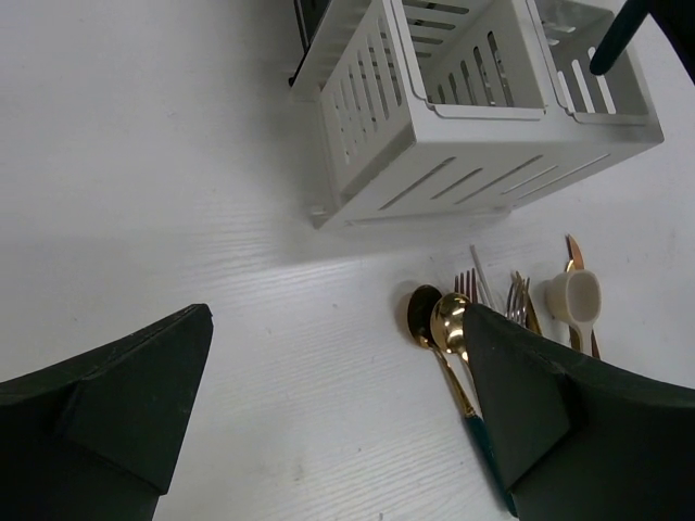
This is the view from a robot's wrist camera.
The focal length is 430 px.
If the gold knife near 576,254 were slid sideways to the nearer side edge of the photo, which edge would it reach, left or right? right
Which side edge of the image, left or right, would the white container near 515,132 reach if pushed sideways along the longest route out? left
